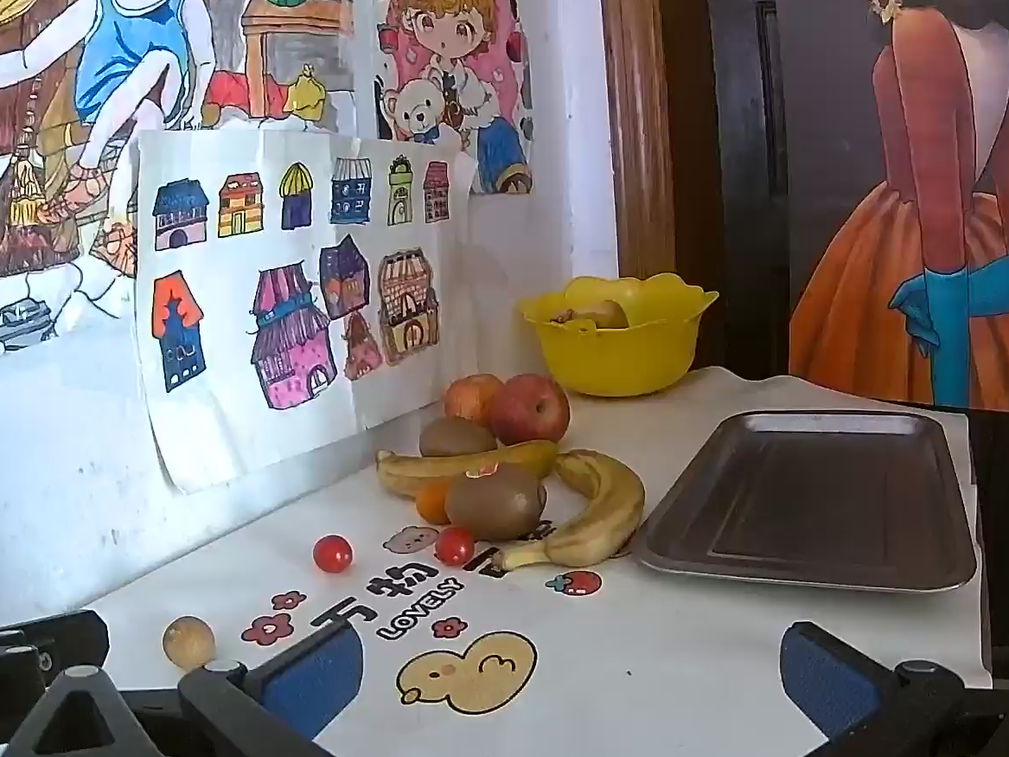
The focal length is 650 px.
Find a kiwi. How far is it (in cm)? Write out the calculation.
Pixel: (495, 501)
Edge pixels: (446, 515), (545, 497)
Apparent size = √((545 − 446)² + (515 − 497)²) = 101 px
Actual size ≈ 6.6 cm
Distance from the camera = focal length × actual size ÷ apparent size = 650 × 6.6 ÷ 101 = 42.5 cm
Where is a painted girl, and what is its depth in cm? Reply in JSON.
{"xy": [962, 222], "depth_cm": 81.0}
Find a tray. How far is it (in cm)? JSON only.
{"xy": [814, 509], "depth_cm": 43.8}
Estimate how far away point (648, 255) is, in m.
0.797
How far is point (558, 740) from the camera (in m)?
0.262
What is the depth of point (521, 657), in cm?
31.7
